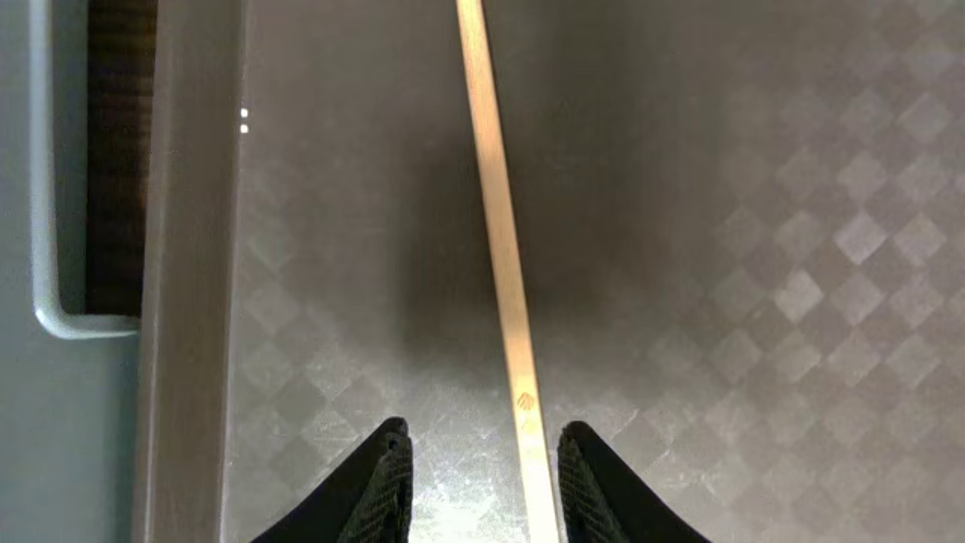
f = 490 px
### how much distance between gripper fingers and the chopstick at pixel (505, 272)
Report lengths in mm. Leave out the unit.
55

### How would the gripper need to translate, in its own coordinates, for its tips to touch the brown tray at pixel (754, 303) in mm? Leave out the unit. Use signs: + is left and up and forward.
(-78, 2, 51)

